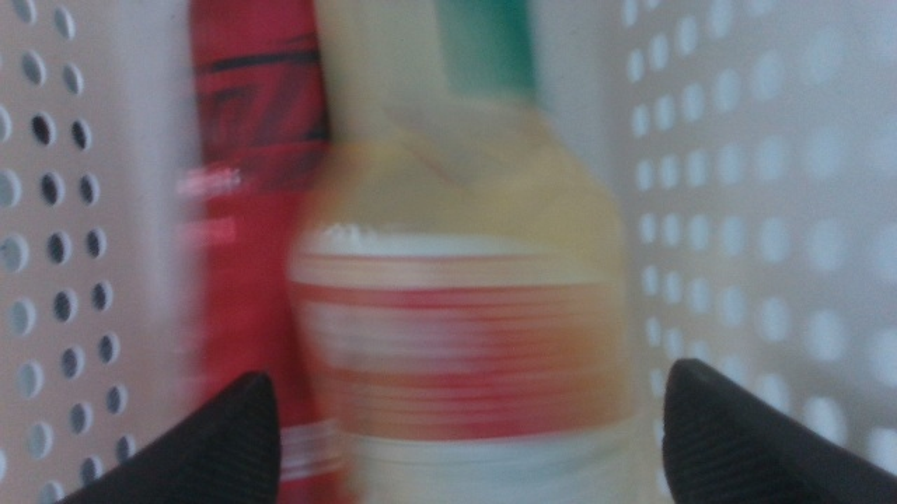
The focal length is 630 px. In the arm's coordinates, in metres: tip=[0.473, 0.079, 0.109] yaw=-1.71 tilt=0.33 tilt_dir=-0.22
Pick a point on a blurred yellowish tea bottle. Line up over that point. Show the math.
Blurred yellowish tea bottle: at (463, 322)
Where the gripper would land: (464, 352)
Error right in the image ~ 0.001 m
Error up in the image ~ 0.008 m
Image right, in the arm's axes = (cos(yaw), sin(yaw)) = (cos(-1.71), sin(-1.71)) = (-0.139, -0.990)
Image up, in the arm's axes = (-sin(yaw), cos(yaw)) = (0.990, -0.139)
Move = error right * image right + error up * image up = 0.001 * (-0.139, -0.990) + 0.008 * (0.990, -0.139) = (0.008, -0.002) m
Target = tip + move = (0.473, 0.079) + (0.008, -0.002) = (0.481, 0.077) m
Distance to move = sqrt(0.008**2 + (-0.002)**2) = 0.008 m
Lined up to begin with (within 0.02 m)? 0.008 < 0.02, so yes
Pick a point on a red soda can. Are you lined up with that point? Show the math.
Red soda can: at (247, 196)
Where the gripper would land: (464, 352)
Error right in the image ~ -0.052 m
Error up in the image ~ 0.043 m
Image right, in the arm's axes = (cos(yaw), sin(yaw)) = (cos(-1.71), sin(-1.71)) = (-0.139, -0.990)
Image up, in the arm's axes = (-sin(yaw), cos(yaw)) = (0.990, -0.139)
Move = error right * image right + error up * image up = -0.052 * (-0.139, -0.990) + 0.043 * (0.990, -0.139) = (0.050, 0.046) m
Target = tip + move = (0.473, 0.079) + (0.050, 0.046) = (0.523, 0.125) m
Distance to move = sqrt(0.050**2 + 0.046**2) = 0.068 m
Lined up (within 0.02 m)? 0.068 >= 0.02, so no
